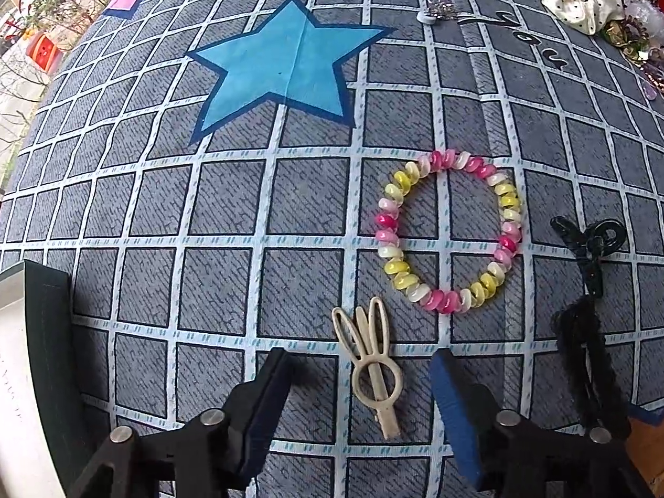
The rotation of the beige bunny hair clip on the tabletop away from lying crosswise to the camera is 78°.
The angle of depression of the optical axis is 74°.
